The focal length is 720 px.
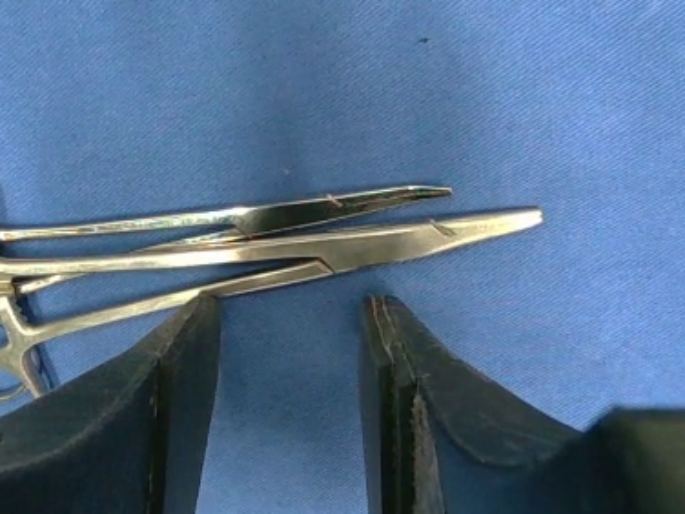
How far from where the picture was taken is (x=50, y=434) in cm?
7.6

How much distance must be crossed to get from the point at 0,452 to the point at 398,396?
45 millimetres

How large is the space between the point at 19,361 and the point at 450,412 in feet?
0.369

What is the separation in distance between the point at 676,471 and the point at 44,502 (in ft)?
0.149

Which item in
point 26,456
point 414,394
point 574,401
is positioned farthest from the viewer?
point 574,401

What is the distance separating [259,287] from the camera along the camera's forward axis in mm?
147

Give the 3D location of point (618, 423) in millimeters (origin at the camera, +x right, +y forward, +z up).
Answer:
(13, 35, -8)

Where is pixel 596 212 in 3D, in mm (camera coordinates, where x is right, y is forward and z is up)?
(49, 138, 9)

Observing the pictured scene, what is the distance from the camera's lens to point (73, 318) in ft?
0.503

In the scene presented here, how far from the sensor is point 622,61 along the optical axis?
0.128 m

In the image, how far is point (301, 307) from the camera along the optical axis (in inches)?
5.89

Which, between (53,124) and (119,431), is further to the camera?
(53,124)

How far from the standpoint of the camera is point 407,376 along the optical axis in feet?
0.317

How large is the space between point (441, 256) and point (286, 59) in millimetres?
49

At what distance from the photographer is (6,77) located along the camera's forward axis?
0.137 meters

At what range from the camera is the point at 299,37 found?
13.0cm

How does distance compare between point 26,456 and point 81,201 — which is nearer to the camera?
point 26,456

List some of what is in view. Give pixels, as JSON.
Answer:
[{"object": "ring-handled clamp", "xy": [305, 239]}]
